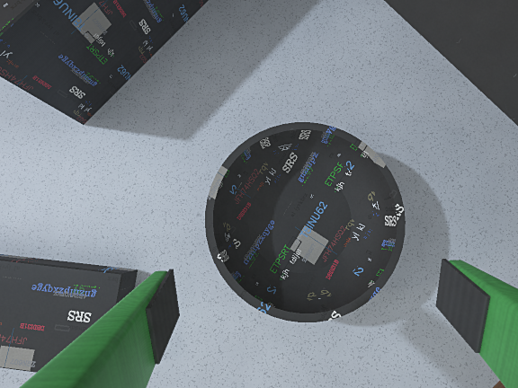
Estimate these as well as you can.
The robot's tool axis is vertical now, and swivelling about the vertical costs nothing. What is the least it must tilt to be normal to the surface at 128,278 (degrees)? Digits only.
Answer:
90
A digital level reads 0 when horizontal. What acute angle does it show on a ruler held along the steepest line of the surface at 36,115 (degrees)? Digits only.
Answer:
0
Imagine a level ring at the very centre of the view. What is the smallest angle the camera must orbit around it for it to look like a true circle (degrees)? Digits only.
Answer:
9
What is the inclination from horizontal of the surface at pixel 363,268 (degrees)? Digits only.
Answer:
60
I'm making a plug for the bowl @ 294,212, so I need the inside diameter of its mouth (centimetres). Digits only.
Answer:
9.5
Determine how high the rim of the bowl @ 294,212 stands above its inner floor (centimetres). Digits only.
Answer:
2.8
